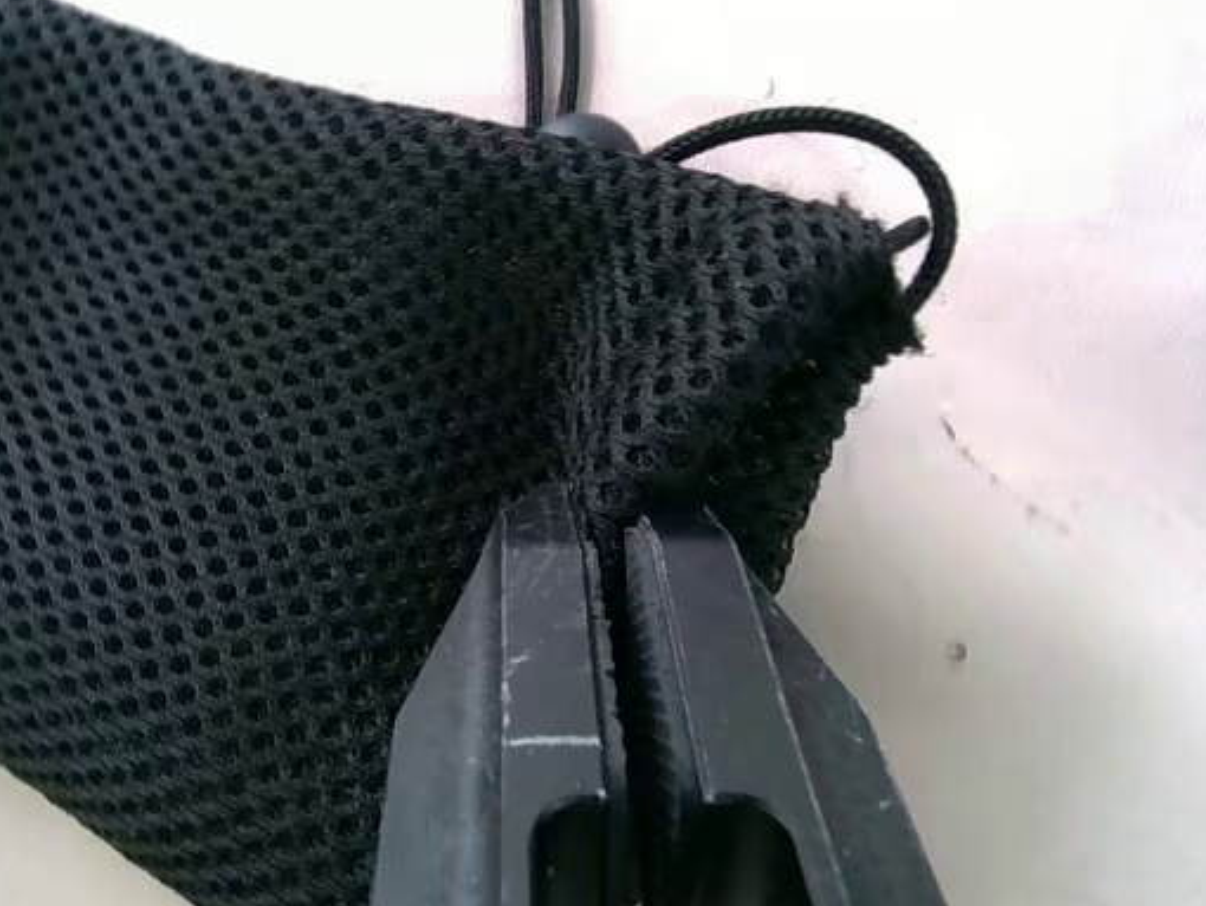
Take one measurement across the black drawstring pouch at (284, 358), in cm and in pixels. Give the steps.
Physical span ≈ 8.6 cm
Opposite edges: (41, 790), (424, 110)
Span in pixels = √((424 − 41)² + (790 − 110)²) = 780 px
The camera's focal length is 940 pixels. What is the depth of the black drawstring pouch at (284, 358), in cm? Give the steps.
Depth = focal length × physical span / span in pixels = 940 × 8.6 / 780 = 10.4 cm
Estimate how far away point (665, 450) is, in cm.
7.7
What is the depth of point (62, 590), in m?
0.10
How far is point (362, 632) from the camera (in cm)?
9.6
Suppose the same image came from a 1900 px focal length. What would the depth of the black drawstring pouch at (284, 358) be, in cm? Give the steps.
Depth = focal length × physical span / span in pixels = 1900 × 8.6 / 780 = 20.9 cm
